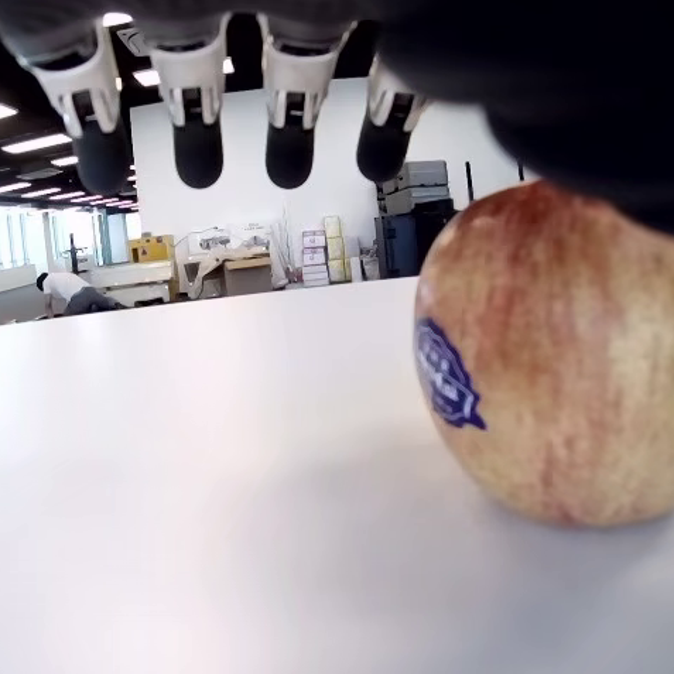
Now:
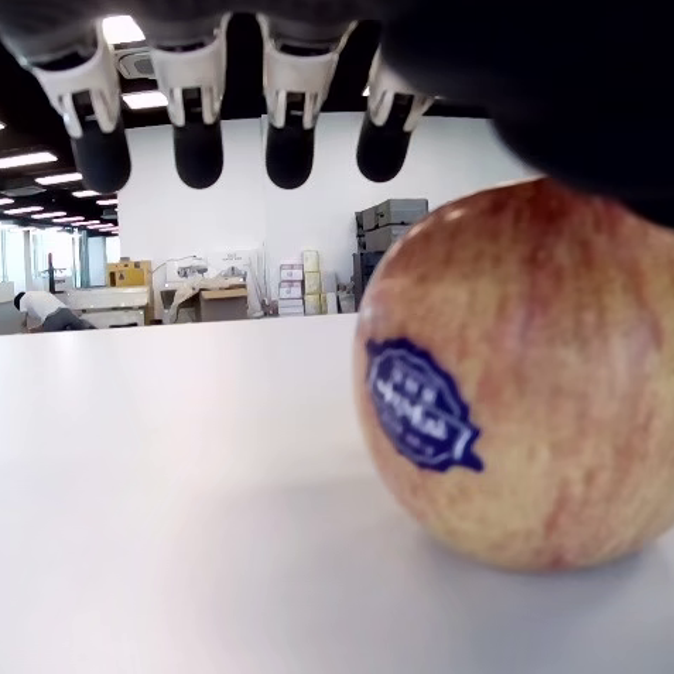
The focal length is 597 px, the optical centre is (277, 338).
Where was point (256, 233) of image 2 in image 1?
[276, 202]
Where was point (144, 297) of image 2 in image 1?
[168, 271]
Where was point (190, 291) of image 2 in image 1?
[213, 263]
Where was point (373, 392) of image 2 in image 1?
moved
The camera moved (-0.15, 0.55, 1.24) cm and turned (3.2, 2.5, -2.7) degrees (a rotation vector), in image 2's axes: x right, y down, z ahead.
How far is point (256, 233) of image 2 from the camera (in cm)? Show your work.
Same point in image 1: (276, 202)
Lens distortion: small
Without the rotation = (276, 202) rotated by (-3.2, -2.5, 2.7) degrees = (256, 236)
Disparity in y = 236 − 233 = 3 px, too small to triangulate
Depth by eye ≈ 499.8 cm
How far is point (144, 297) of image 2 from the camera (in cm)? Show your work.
Same point in image 1: (168, 271)
Lens distortion: small
Without the rotation = (168, 271) rotated by (-3.2, -2.5, 2.7) degrees = (144, 298)
Disparity in y = 298 − 297 = 1 px, too small to triangulate
Depth by eye ≈ 496.4 cm
